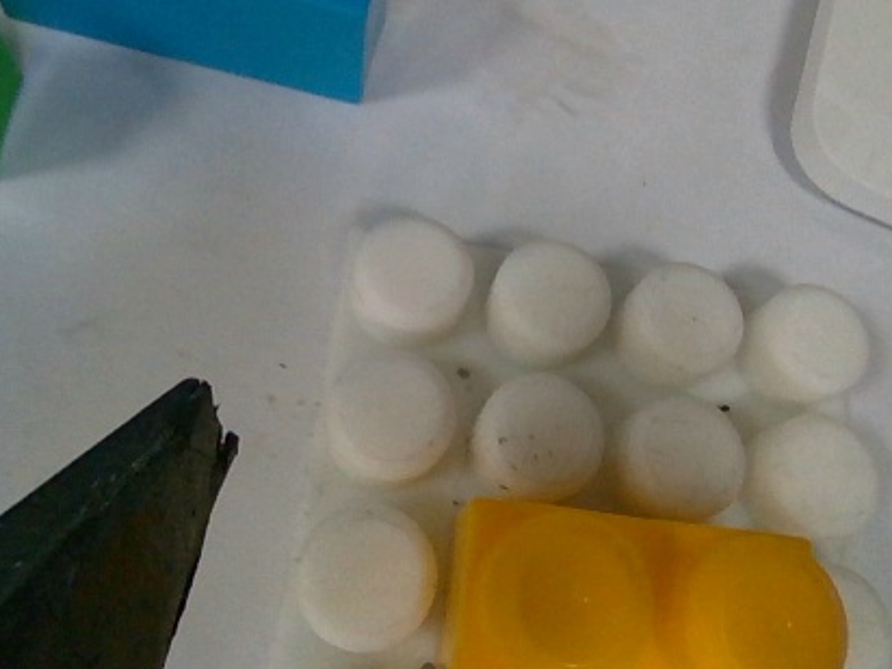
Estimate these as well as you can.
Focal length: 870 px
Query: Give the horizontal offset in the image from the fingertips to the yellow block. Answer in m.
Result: 0.004 m to the right
